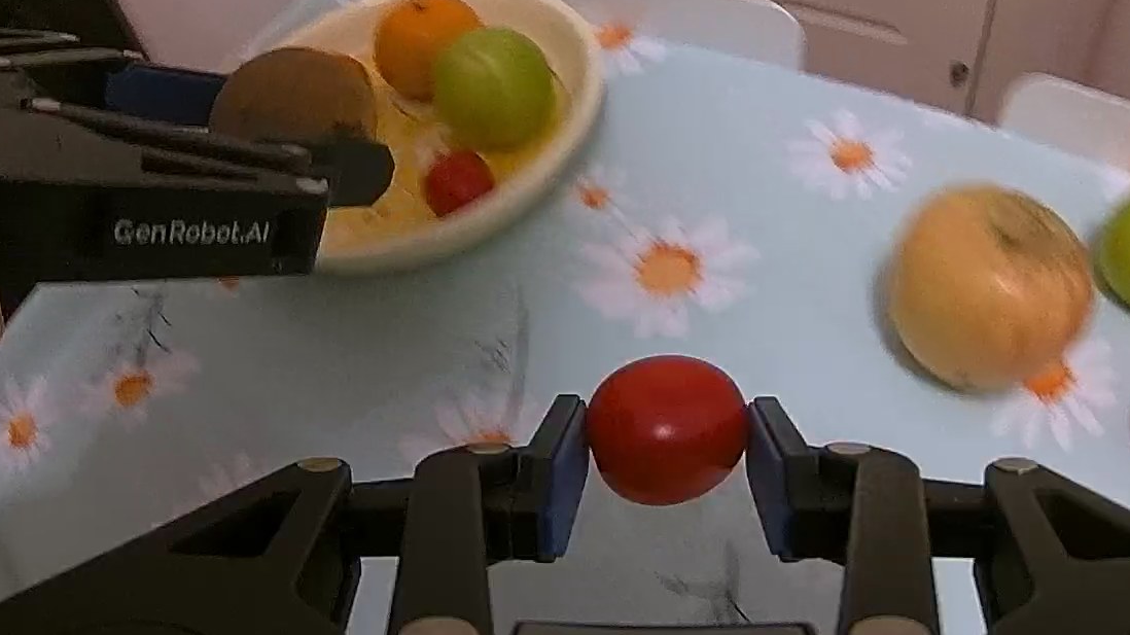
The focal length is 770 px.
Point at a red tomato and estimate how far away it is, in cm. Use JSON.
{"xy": [665, 429], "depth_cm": 12.7}
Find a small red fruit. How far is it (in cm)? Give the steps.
Location: (458, 180)
Edges: (426, 200), (483, 161)
Span in pixels = √((483 − 426)² + (200 − 161)²) = 69 px
True span ≈ 2.9 cm
Depth = focal length × true span / span in pixels = 770 × 2.9 / 69 = 32.4 cm
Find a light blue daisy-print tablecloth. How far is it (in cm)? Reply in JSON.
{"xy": [734, 177], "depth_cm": 33.4}
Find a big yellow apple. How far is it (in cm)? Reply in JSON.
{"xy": [989, 285], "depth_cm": 21.8}
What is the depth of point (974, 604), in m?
0.203
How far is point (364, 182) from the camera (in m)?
0.178
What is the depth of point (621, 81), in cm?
38.1
